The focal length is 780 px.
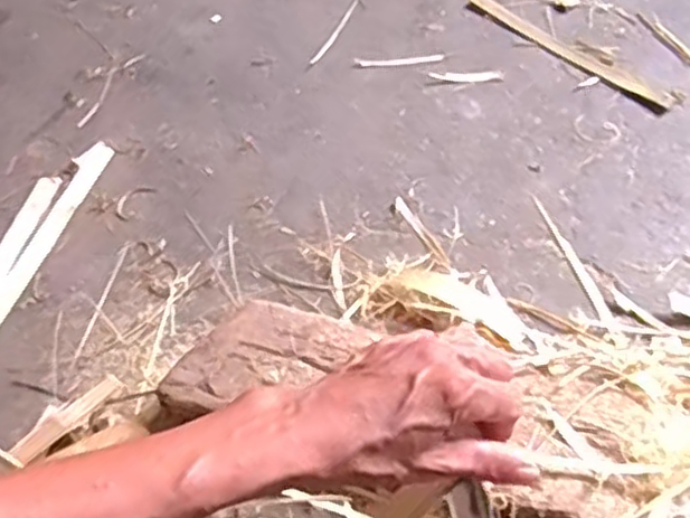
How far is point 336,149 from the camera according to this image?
91.4cm

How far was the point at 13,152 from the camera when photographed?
96.3cm

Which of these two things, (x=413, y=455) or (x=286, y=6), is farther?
(x=286, y=6)

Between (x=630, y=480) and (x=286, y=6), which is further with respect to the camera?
(x=286, y=6)

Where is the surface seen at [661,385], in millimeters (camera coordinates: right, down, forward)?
(275, 110, 671)

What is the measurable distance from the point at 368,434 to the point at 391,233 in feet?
1.555

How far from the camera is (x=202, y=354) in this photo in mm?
713

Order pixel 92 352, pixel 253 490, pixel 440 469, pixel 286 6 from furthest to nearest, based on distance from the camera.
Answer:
pixel 286 6, pixel 92 352, pixel 440 469, pixel 253 490

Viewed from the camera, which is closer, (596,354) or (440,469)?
(440,469)

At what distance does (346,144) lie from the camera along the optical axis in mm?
916

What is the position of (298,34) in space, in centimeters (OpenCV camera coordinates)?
(-6.3, -30.3, 104.1)

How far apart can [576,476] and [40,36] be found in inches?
35.82

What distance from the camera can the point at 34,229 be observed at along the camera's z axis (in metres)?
0.887

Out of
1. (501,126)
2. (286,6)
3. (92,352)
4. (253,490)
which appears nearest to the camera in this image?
(253,490)

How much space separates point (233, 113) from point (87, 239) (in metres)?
0.235

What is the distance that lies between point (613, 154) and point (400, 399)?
591mm

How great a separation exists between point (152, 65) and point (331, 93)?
0.251 meters

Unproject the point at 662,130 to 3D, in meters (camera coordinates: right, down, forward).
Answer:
(0.368, -0.149, 0.885)

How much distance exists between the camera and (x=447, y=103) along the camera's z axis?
94.5cm

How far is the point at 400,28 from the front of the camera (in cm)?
102.6

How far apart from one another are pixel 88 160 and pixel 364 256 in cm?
36.9

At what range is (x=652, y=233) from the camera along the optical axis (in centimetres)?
80.7

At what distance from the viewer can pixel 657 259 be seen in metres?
0.787
